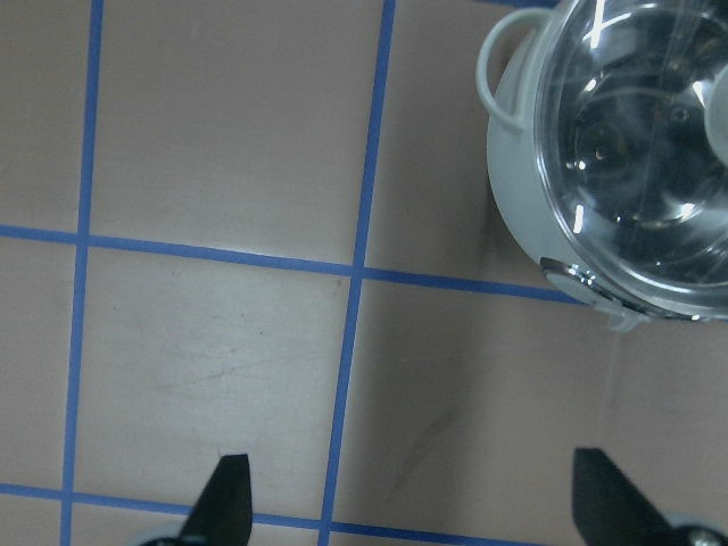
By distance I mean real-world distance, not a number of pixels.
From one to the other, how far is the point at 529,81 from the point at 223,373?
1.129 ft

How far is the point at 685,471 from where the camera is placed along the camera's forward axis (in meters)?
0.484

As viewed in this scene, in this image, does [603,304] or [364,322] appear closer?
[603,304]

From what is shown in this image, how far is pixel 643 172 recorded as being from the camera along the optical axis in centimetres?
40.6

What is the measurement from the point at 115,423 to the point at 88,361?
62 millimetres

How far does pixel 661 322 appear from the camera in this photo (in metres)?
0.466

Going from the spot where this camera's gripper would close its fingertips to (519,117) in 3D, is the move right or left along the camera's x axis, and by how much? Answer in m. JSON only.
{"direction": "right", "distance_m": 0.081}

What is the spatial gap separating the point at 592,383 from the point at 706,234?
158 mm

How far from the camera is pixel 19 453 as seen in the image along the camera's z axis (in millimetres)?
482

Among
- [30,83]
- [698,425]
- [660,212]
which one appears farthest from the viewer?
[698,425]

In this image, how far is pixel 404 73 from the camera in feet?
1.445

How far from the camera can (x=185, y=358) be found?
471mm

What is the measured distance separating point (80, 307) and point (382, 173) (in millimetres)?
292

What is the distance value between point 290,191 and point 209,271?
0.327 ft

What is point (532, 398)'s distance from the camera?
0.475m

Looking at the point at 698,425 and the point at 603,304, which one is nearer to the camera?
the point at 603,304

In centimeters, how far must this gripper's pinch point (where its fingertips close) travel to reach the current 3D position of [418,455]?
34.1

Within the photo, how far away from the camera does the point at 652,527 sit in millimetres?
110

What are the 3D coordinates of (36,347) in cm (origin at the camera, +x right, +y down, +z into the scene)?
(-29.7, 6.8, 46.9)

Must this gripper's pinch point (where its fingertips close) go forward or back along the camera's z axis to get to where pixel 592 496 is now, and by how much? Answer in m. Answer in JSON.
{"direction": "back", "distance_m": 0.028}

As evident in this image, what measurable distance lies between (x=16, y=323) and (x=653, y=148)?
554mm

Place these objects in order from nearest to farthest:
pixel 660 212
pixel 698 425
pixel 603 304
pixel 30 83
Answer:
pixel 603 304 < pixel 660 212 < pixel 30 83 < pixel 698 425

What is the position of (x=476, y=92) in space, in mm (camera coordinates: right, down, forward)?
(90, -151, 443)

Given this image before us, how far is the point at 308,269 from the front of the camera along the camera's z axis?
0.461m

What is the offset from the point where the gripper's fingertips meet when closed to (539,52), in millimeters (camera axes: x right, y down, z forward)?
(91, -190, 156)

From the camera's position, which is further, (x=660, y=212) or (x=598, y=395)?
(x=598, y=395)

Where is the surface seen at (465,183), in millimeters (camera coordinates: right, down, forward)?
(83, -76, 452)
